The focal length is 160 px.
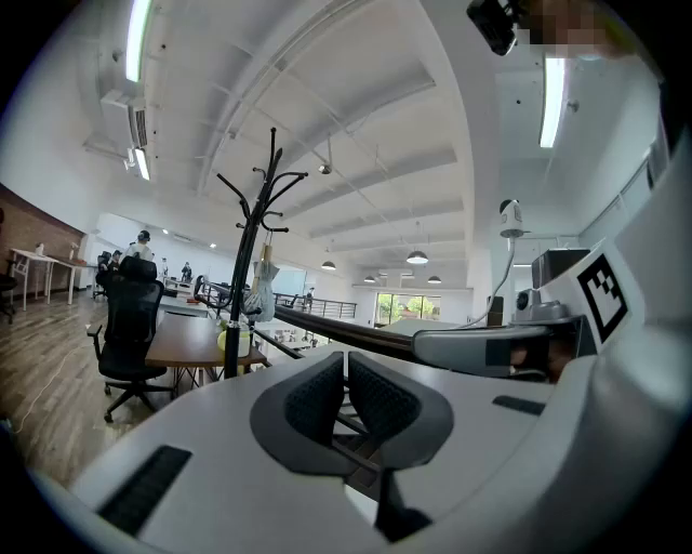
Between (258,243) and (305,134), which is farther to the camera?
(258,243)

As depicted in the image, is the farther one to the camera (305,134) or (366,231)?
(366,231)

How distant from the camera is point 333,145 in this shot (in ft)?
7.93

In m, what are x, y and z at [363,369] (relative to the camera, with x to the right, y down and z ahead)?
(0.011, 0.054, 0.087)

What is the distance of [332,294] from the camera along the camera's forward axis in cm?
526.5

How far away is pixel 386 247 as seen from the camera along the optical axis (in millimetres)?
5123

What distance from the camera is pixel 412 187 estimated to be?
3.10 m

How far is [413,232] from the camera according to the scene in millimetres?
4494

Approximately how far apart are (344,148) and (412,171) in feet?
4.39

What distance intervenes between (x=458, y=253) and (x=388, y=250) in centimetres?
246.0

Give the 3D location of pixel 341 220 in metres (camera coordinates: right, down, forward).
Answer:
(-0.125, -1.759, 4.920)

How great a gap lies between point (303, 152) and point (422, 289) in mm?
5277

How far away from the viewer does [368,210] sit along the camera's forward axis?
418.0 centimetres

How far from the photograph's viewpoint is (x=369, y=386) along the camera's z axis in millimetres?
80

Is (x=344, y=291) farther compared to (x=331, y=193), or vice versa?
(x=344, y=291)

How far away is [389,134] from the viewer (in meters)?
2.11

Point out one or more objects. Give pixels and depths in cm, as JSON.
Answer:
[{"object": "stand", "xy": [240, 269], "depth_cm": 51.0}]

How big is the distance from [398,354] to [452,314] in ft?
19.68
